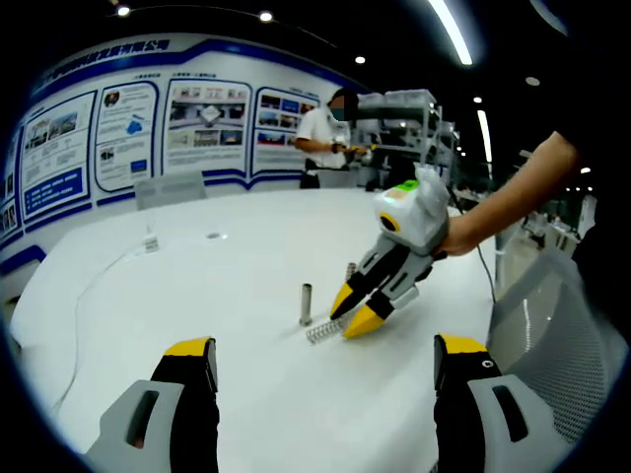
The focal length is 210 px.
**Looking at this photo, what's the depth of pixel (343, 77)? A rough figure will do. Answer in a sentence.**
The z-distance from the camera to pixel (343, 77) is 252 cm.

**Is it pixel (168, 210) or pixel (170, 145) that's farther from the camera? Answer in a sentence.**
In terms of distance to the camera, between pixel (168, 210) and pixel (170, 145) the larger belongs to pixel (170, 145).

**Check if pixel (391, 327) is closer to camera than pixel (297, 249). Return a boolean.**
True

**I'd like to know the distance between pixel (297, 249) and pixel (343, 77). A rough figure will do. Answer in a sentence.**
Pixel (297, 249) and pixel (343, 77) are 333 cm apart.

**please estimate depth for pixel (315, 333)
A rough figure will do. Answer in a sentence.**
From the viewpoint of this photo, pixel (315, 333) is 23 cm away.

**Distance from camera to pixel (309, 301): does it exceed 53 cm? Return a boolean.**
False

